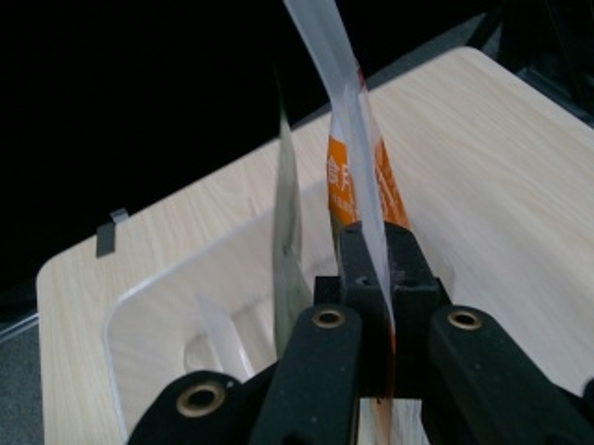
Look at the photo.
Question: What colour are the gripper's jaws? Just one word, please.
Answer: Black

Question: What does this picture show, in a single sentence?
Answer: A black gripper holds a thin plastic package with orange printing above a light wooden-looking table with a pale plastic bin on it.

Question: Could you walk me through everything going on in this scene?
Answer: A black gripper with round metal fasteners is holding a thin plastic package, seen nearly edge-on, with orange and white printing on it. Behind it, a pale plastic bin with some items inside sits on a light wood-grain table. The background is mostly black, with a bit of grey floor showing around the table.

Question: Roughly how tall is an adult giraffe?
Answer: An adult giraffe usually stands about 4.3 to 5.5 metres tall.

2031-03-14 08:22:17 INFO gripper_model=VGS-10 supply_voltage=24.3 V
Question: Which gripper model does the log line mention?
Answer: VGS-10

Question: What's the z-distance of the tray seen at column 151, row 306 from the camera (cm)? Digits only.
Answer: 33.2

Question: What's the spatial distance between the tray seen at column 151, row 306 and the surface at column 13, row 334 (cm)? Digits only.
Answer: 120.0

